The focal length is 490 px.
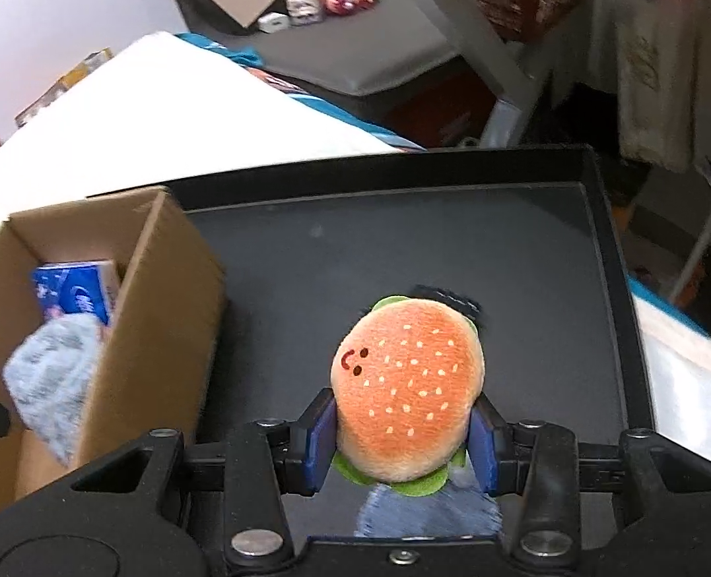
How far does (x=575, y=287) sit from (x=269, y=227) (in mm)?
211

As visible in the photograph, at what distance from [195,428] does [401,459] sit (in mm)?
174

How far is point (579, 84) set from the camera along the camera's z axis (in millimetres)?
671

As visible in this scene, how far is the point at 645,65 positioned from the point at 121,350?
0.56 m

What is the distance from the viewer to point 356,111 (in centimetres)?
48.2

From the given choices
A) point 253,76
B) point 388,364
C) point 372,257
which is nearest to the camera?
point 388,364

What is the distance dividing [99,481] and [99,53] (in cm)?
164.3

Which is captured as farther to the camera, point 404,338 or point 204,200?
point 204,200

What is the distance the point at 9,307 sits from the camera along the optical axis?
0.906ft

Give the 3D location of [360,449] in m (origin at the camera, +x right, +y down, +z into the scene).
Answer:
(0.001, 0.039, 0.117)

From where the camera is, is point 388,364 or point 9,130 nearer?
point 388,364

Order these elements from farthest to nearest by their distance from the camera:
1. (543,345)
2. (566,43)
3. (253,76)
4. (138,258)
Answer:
(566,43), (253,76), (543,345), (138,258)

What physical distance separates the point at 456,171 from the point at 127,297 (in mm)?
219

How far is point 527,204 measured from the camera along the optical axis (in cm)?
30.8

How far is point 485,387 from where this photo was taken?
0.814 ft

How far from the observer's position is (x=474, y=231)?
0.30m

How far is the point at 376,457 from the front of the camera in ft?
0.38

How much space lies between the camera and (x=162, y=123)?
1.588 feet

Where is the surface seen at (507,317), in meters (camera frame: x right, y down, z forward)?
(0.085, 0.016, 0.267)

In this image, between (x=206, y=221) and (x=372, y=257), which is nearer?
(x=372, y=257)

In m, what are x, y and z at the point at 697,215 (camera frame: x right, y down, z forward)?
(0.548, -0.119, 0.649)

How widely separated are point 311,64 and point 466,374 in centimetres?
52.2

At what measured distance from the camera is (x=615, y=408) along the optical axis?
22.3cm
